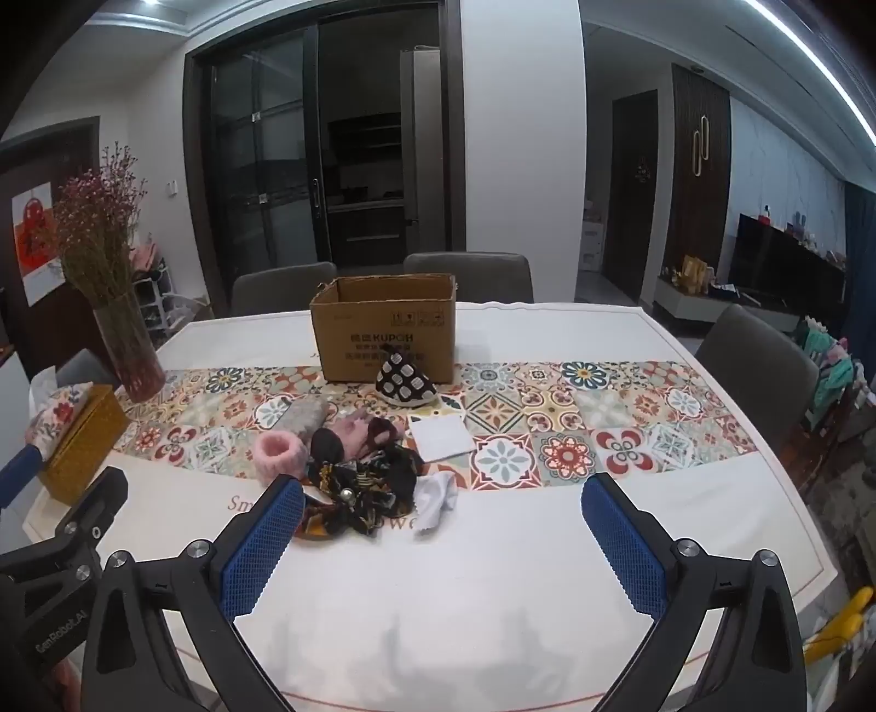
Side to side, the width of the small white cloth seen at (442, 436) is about seven centimetres.
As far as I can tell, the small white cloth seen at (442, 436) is forty-six centimetres from the camera.
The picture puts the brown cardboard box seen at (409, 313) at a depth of fifty centimetres.
